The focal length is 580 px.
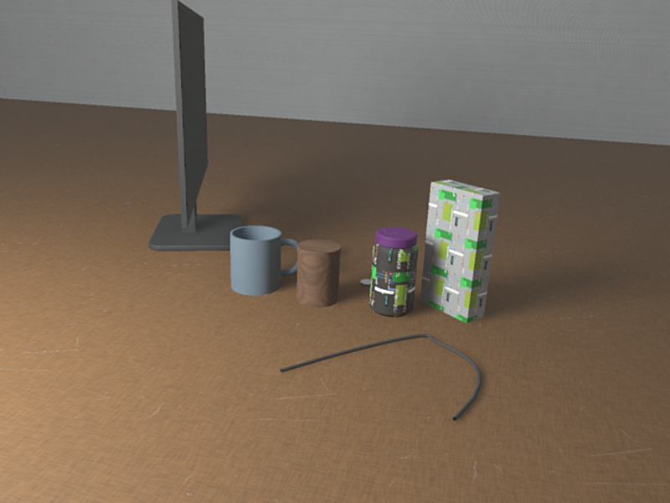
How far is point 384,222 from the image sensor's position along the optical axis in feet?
4.249

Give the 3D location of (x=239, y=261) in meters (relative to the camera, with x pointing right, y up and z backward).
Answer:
(-0.143, -0.016, -0.873)

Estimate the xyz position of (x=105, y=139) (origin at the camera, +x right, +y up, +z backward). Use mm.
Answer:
(-877, 426, -2227)

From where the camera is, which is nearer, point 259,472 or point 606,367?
point 259,472

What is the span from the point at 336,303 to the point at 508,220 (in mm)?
651

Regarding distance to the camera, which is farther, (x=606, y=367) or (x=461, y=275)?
(x=461, y=275)

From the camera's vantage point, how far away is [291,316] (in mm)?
820

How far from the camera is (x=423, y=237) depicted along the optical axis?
3.937 ft

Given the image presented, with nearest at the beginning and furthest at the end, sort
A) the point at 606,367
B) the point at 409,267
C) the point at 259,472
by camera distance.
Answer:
the point at 259,472, the point at 606,367, the point at 409,267

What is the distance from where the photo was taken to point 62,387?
0.629m

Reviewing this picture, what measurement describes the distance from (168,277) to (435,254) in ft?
1.397

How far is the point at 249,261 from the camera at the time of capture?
0.867m

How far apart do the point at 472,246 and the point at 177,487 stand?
48.1 centimetres

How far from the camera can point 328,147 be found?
227.8 cm

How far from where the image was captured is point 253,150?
2.131 metres

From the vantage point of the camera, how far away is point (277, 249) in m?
0.884

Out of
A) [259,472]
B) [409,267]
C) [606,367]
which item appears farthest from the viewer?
[409,267]

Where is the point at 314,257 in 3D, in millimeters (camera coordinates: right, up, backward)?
(-29, -9, -828)

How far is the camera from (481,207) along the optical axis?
0.767 metres

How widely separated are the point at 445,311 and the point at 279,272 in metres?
0.258

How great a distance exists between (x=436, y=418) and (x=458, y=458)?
0.204 ft

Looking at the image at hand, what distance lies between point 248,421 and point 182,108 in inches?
18.70

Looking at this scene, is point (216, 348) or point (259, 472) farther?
point (216, 348)
